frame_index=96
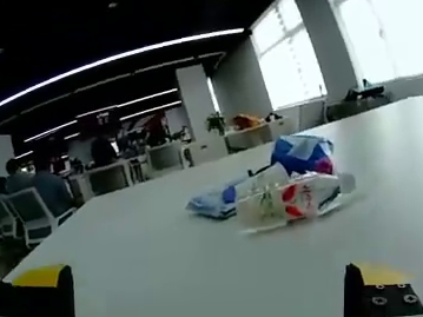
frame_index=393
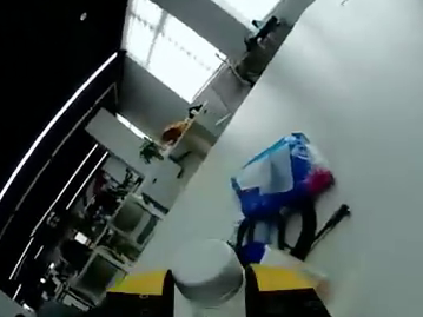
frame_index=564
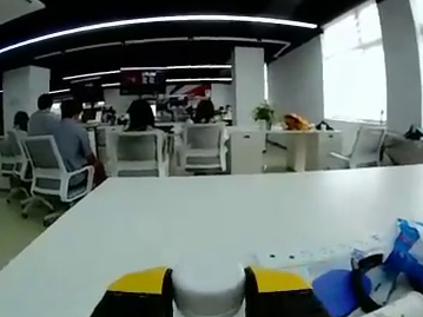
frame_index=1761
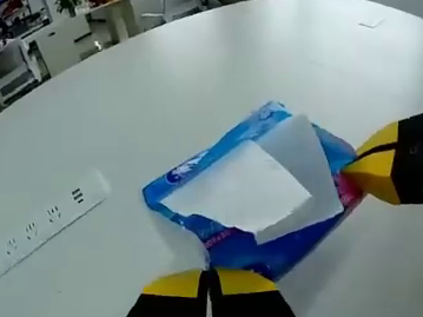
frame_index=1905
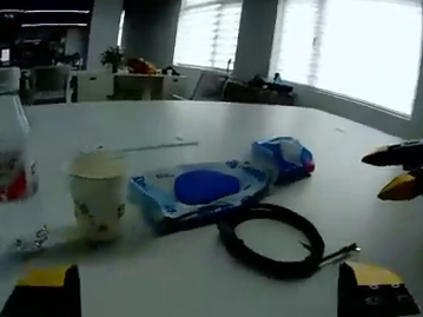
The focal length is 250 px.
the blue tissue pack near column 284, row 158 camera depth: 46.0 cm
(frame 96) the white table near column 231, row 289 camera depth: 23.2 cm
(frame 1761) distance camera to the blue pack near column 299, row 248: 12.5 cm
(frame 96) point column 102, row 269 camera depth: 34.6 cm
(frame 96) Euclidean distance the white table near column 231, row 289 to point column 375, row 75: 301.2 cm
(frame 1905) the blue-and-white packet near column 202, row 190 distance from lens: 35.4 cm
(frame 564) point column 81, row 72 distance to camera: 530.7 cm
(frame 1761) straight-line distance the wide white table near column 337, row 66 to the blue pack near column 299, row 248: 44.0 cm
